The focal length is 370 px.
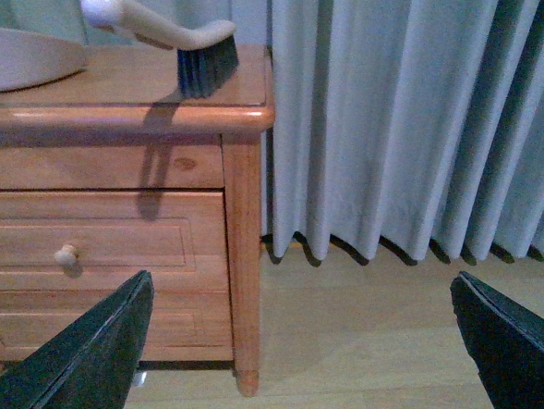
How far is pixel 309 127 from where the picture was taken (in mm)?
772

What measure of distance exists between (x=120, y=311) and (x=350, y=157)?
78.2cm

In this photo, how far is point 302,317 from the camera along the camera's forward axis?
0.788 metres

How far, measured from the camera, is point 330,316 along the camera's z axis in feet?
2.595

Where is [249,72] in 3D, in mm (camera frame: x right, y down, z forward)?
(-30, -178, 494)

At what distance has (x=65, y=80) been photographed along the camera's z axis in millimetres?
449

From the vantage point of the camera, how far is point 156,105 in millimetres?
354

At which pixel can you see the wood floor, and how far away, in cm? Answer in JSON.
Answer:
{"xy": [390, 328], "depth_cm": 76.6}

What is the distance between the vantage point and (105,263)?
449 mm

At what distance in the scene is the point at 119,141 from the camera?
37.2 cm

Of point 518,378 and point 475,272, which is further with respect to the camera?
point 475,272

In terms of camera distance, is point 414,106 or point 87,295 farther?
point 414,106

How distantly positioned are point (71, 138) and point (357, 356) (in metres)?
0.616

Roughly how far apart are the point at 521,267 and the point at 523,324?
1.051 m

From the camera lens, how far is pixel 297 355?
27.83 inches

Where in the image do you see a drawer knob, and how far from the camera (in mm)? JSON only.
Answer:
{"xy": [66, 254], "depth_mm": 432}

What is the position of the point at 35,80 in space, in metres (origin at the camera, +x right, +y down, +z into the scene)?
(-0.274, -0.144, 0.420)

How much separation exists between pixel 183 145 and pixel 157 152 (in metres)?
0.028
